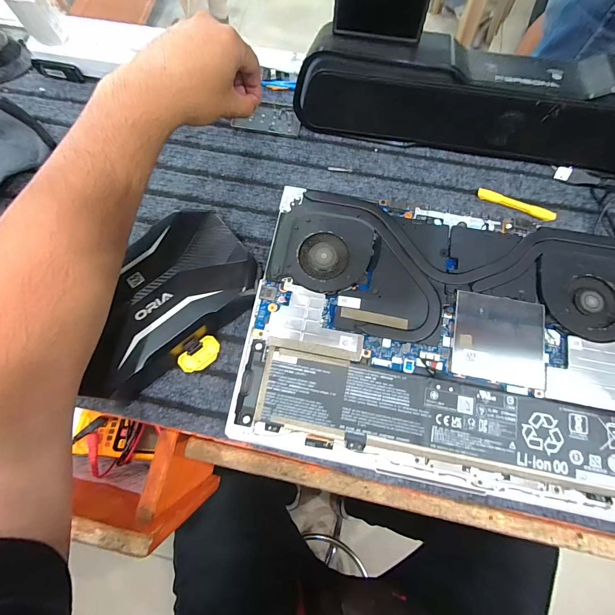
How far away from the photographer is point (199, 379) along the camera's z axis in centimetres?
29.6

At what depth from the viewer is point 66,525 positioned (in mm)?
183

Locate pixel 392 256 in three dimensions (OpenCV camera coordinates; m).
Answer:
(0.082, -0.049, 0.301)

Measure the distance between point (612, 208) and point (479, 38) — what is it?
163.4 cm

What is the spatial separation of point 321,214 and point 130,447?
348mm

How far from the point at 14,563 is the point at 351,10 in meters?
0.444

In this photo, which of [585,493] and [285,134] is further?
[285,134]

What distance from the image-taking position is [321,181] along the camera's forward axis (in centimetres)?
35.0

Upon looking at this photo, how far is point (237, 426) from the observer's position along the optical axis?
0.889ft

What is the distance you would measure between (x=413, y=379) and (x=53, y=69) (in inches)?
21.94

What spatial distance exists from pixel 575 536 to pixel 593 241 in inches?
10.31

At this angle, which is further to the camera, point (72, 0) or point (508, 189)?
point (72, 0)

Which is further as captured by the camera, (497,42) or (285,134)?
(497,42)

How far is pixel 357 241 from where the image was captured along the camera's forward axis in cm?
30.6

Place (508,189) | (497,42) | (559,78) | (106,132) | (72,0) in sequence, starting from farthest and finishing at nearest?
(497,42), (72,0), (508,189), (559,78), (106,132)

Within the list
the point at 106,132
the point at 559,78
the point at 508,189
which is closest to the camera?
the point at 106,132

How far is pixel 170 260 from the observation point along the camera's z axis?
0.913 feet

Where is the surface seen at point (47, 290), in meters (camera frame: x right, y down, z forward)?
(-0.155, -0.010, 0.186)

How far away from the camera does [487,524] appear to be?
0.265m

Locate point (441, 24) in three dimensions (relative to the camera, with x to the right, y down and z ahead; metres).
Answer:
(0.655, -1.387, 1.536)

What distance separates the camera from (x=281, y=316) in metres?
0.289

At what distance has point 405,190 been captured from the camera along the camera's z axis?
34.6cm

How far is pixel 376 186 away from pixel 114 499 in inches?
16.56
